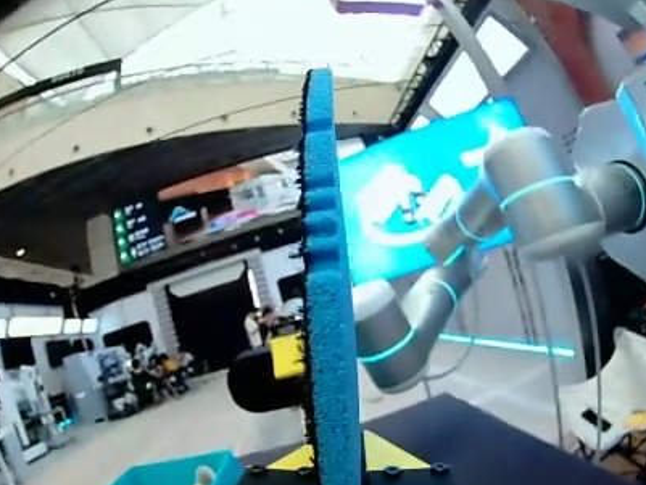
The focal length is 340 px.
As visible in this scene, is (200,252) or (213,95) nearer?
(213,95)

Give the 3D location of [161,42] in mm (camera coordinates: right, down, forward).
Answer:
(-2436, -3126, 4106)

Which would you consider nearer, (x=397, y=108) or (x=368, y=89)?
(x=368, y=89)

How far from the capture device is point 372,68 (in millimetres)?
5235

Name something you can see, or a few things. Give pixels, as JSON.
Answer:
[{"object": "insole", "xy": [329, 361]}]

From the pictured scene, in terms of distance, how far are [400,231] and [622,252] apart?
1110 millimetres

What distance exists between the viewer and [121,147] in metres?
4.835

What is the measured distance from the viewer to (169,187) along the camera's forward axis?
22.135ft

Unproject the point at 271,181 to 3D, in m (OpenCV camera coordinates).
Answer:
(-1.074, -1.294, 7.014)

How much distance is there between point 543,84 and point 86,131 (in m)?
6.205

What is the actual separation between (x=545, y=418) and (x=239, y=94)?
5988mm

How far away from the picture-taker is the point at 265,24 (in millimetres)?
4200

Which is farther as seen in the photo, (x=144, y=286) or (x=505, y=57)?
(x=144, y=286)

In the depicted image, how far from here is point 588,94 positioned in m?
1.716

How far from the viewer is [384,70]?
5266 millimetres

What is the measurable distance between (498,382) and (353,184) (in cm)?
242.7

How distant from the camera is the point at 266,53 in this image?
475.5cm

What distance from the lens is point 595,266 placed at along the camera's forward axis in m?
1.460
